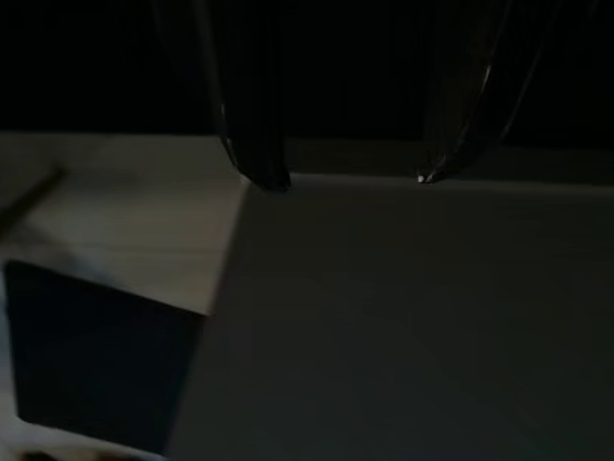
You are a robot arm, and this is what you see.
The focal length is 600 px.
[INFO] nearest to cam (the spot at <482, 79>|the spot at <75, 150>): The spot at <482, 79>
[INFO] range to the spot at <223, 35>: 7.0 cm
[INFO] farther one between the spot at <115, 131> and the spot at <247, 269>: The spot at <115, 131>
[INFO] true distance the spot at <202, 2> to the spot at <223, 35>: 0.4 cm
[INFO] the spot at <232, 44> z distance from camera: 7.1 cm
[INFO] measured depth of the spot at <202, 2>: 6.6 cm
[INFO] 3D dist the spot at <115, 131> to the spot at <482, 79>: 96.8 cm
